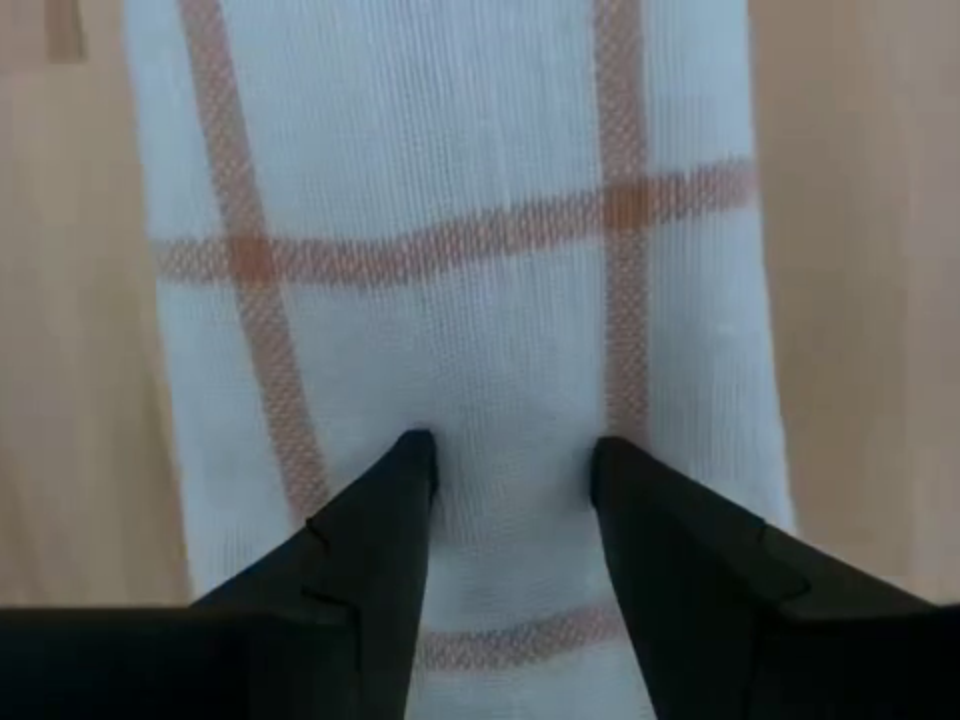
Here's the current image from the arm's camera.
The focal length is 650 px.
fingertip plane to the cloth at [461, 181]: 0.011 metres
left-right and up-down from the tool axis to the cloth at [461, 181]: 0.010 metres to the left; 0.046 metres up
